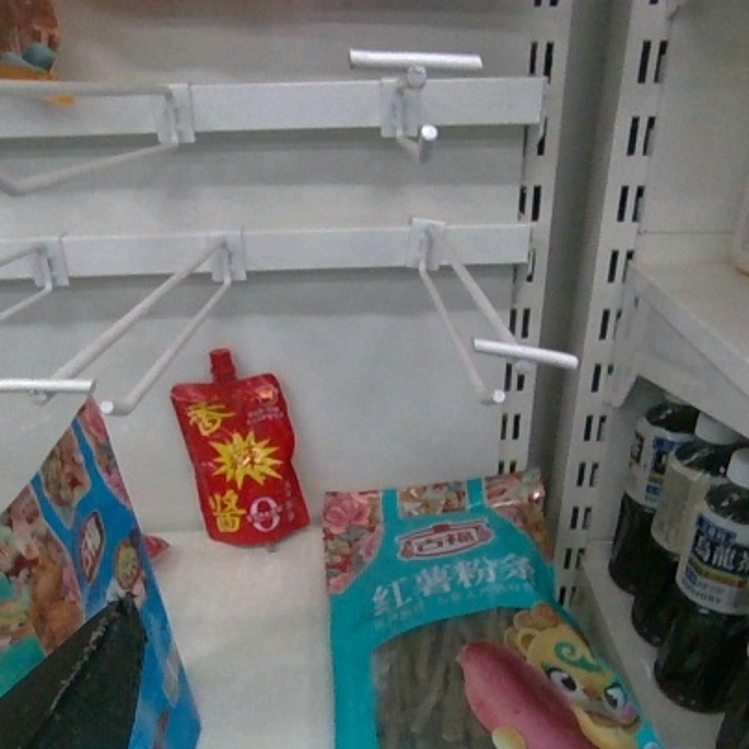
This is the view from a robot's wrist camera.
Question: Set the gripper width for the red pouch: how wide is it? (Unit: cm) Leave out the unit.
Answer: 9.2

Question: Camera distance of the red pouch? (Unit: cm) Leave out the unit.
Answer: 64.3

Question: How long is the red pouch in reality? (Unit: cm) Leave out the unit.
Answer: 17.7

Question: How far does the blue bag lie from the point of view of this shot? (Unit: cm) Leave out the unit.
Answer: 44.2

Question: what is distance of the teal noodle packet to the camera
(Unit: cm) Leave out the unit.
Answer: 44.5

